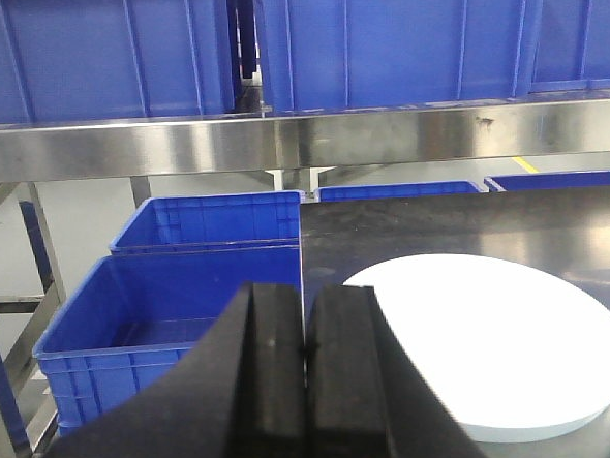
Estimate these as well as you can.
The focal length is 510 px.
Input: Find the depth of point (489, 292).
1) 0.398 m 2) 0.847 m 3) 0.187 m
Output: 1)
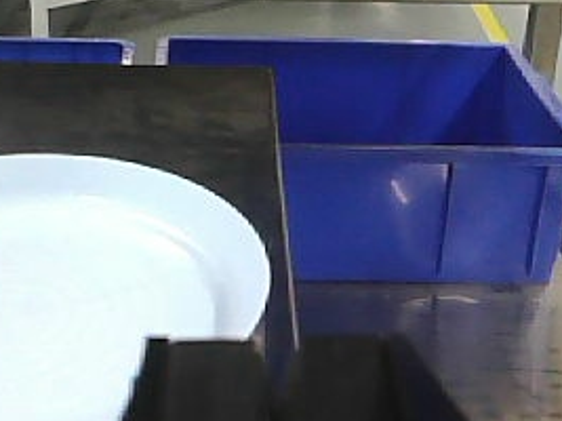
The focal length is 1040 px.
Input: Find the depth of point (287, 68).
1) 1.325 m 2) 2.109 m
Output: 1)
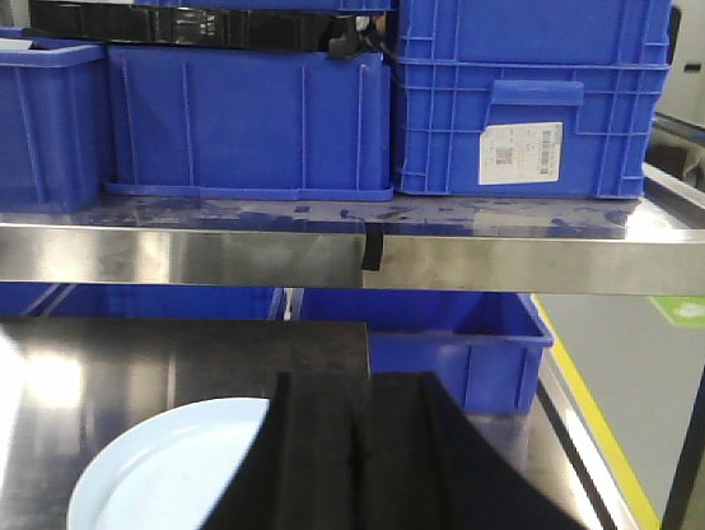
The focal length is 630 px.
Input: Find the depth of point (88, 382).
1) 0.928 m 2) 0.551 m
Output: 2)
